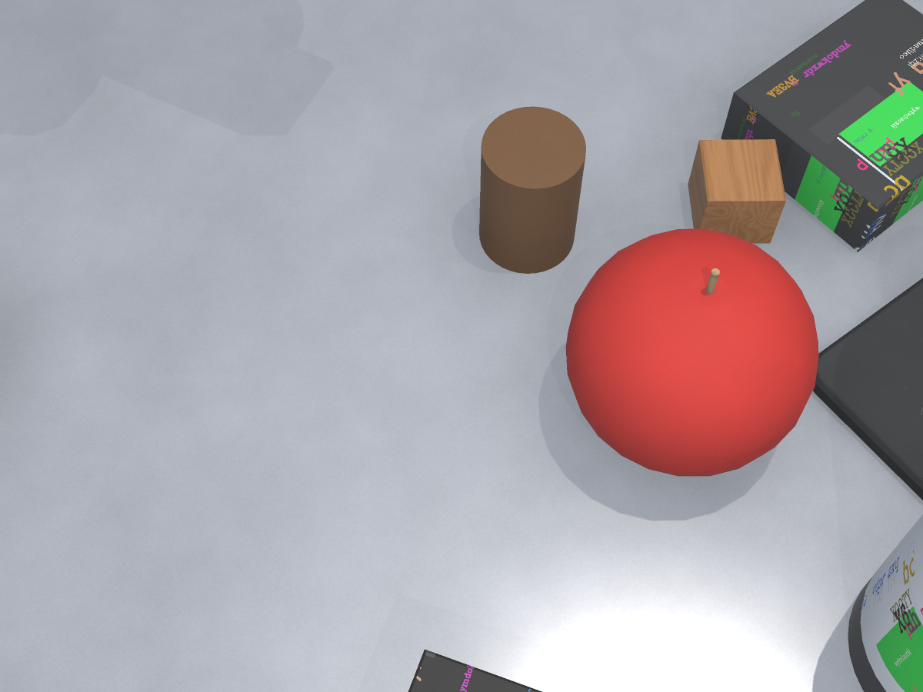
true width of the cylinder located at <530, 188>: 3.5cm
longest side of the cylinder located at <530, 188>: 6.2cm
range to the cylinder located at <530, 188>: 42.7cm
